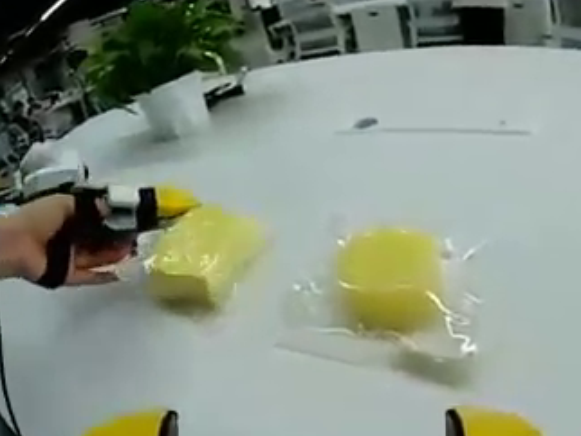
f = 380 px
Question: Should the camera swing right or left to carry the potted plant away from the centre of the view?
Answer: right

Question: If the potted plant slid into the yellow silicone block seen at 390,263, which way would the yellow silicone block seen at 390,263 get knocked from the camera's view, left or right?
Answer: right

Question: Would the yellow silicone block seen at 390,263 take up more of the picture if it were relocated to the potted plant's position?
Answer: no

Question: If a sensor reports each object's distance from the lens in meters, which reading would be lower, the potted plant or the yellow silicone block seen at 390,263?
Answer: the yellow silicone block

